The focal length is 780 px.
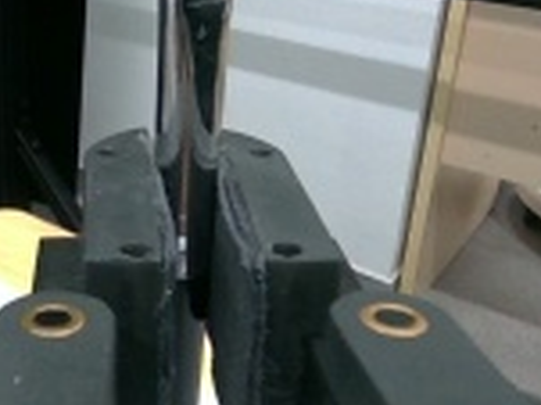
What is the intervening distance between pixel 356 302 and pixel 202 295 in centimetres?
2.7

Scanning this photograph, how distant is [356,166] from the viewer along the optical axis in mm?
1468

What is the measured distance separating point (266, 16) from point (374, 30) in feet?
0.67

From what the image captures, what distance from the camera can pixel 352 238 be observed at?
1.53 meters

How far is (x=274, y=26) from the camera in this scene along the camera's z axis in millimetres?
1439

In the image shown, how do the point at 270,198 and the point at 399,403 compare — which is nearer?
the point at 399,403

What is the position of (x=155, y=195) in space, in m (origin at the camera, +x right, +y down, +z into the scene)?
(-0.014, -0.001, 0.091)

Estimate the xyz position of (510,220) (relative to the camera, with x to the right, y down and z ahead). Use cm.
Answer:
(53.8, 3.7, 194.8)

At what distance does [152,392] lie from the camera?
3.24 inches

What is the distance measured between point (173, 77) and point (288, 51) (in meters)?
1.38

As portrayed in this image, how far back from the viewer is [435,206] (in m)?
1.48

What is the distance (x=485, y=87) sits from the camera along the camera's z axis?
1.33 meters

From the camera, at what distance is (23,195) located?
5.128 feet

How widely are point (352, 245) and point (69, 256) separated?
145.8 centimetres

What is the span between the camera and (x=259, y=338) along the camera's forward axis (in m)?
0.08

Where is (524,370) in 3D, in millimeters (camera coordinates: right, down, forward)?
(419, 283, 1455)

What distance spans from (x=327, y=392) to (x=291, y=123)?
4.693 ft

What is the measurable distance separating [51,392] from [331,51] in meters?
1.38

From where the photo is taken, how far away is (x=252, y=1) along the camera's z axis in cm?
143.9
